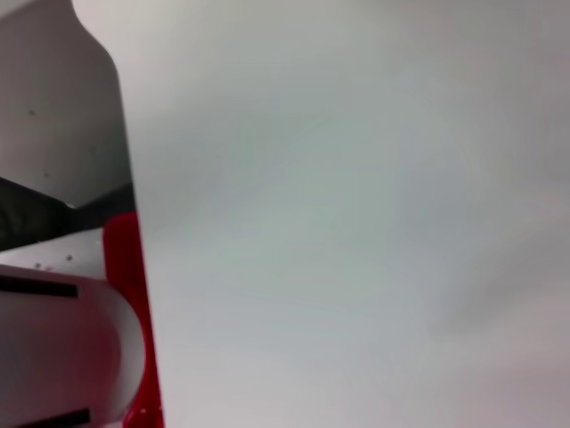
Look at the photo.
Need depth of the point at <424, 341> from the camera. Looks like 26.2 cm.
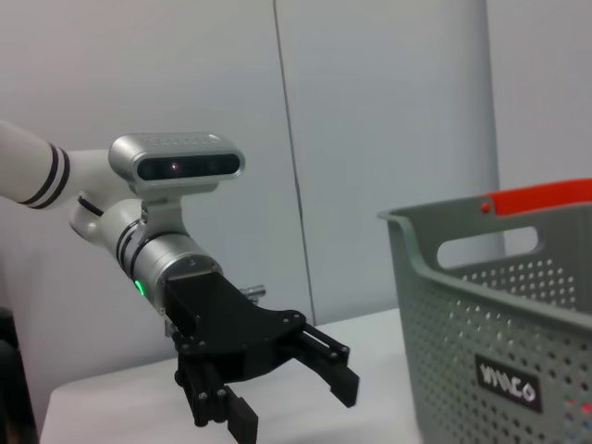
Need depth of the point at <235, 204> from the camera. Looks like 79.5 cm.
